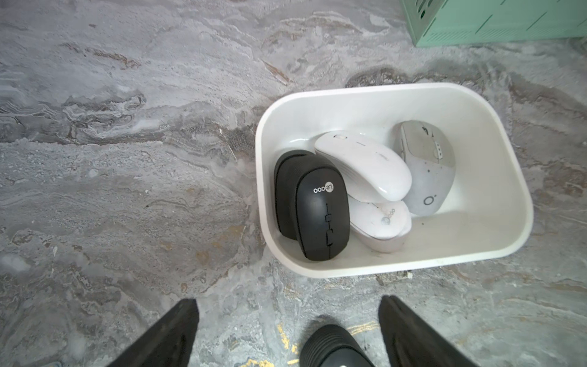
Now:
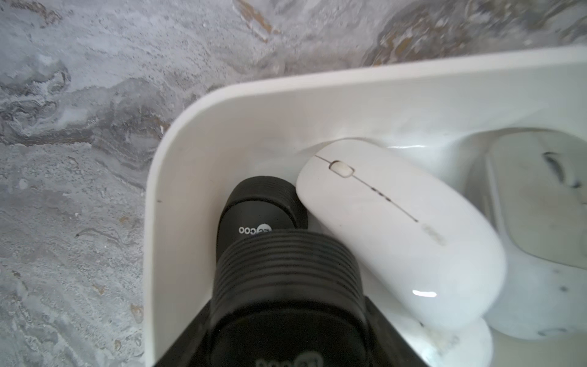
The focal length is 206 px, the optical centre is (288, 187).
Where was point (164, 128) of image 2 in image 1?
[222, 130]
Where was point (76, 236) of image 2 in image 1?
[146, 207]
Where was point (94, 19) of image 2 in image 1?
[168, 67]
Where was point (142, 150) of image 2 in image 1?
[205, 144]
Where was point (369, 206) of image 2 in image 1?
[356, 148]
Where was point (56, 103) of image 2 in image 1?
[132, 116]
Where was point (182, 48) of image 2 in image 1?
[234, 86]
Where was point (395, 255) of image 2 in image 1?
[372, 162]
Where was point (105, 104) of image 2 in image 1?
[175, 116]
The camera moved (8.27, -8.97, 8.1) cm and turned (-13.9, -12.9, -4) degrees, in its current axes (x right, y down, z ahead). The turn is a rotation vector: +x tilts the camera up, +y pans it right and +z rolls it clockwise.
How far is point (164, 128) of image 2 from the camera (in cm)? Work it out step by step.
In image 1: (222, 130)
Lens distortion: small
Without the rotation = (222, 130) rotated by (13.9, 12.9, 4) degrees = (273, 72)
Shift in x = 273 - 164 = 109 px
Pixels from centre = 273 - 288 = -15 px
Depth = (focal length * move right - pixels from centre * move ahead) / shift = (206 * 8.27 - (-15) * 8.1) / 109 = (1703.62 - (-121.5)) / 109 = 1825.12 / 109 = 16.7 cm
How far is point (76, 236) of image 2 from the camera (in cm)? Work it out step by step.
In image 1: (146, 207)
Lens distortion: small
Without the rotation = (146, 207) rotated by (13.9, 12.9, 4) degrees = (206, 150)
Shift in x = 206 - 76 = 130 px
Pixels from centre = 206 - 288 = -82 px
Depth = (focal length * move right - pixels from centre * move ahead) / shift = (206 * 8.27 - (-82) * 8.1) / 130 = (1703.62 - (-664.2)) / 130 = 2367.82 / 130 = 18.2 cm
